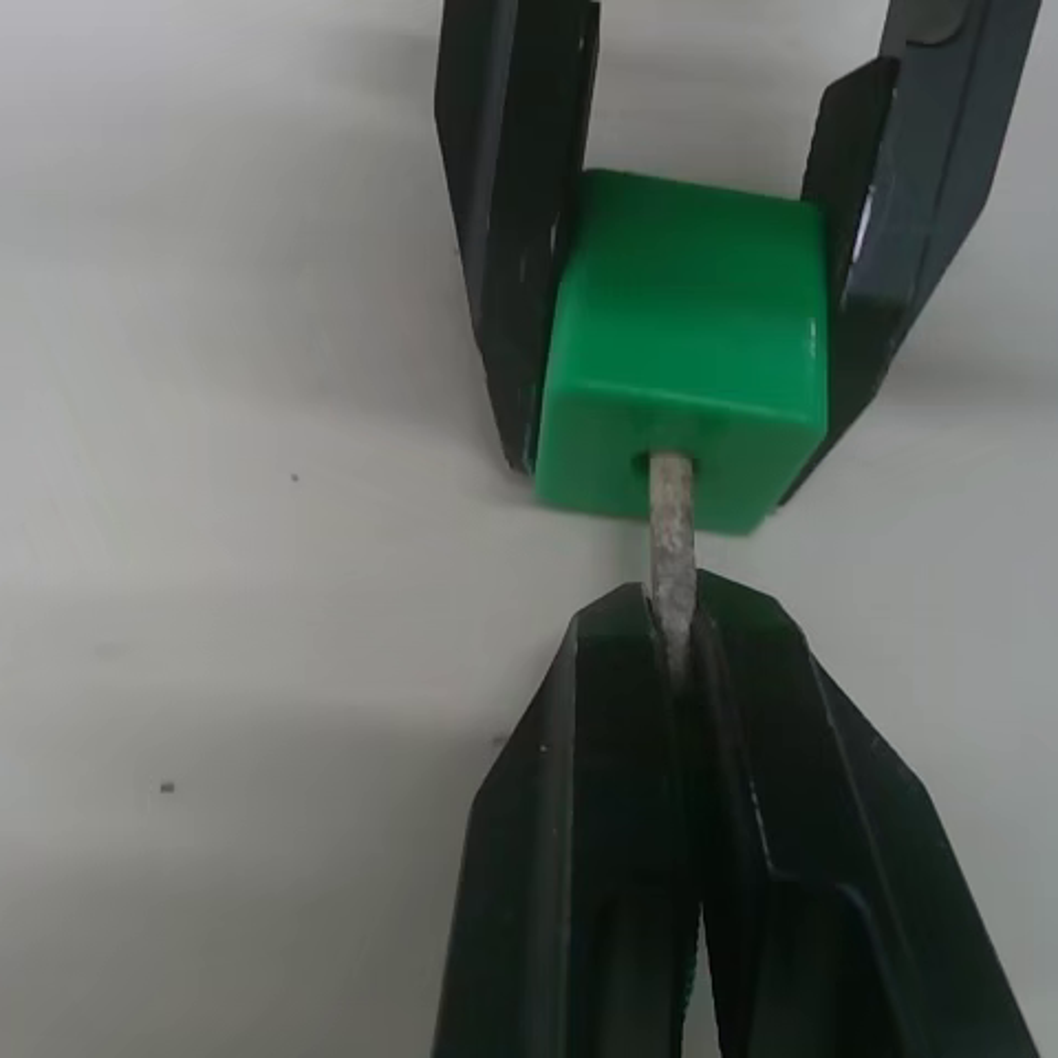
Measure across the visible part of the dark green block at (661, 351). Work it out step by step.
Real size ≈ 2.6 cm
Edge pixels: (553, 335), (827, 376)
Size in pixels = sqrt((827 - 553)^2 + (376 - 335)^2) = 277 px
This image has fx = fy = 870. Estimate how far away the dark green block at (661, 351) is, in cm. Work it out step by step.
Depth = focal length * real size / size in pixels = 870 * 2.6 / 277 = 8.2 cm
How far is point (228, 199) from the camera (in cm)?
11.6
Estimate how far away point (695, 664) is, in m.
0.081
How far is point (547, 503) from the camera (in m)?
0.099
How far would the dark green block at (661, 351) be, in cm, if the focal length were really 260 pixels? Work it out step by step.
Depth = focal length * real size / size in pixels = 260 * 2.6 / 277 = 2.4 cm
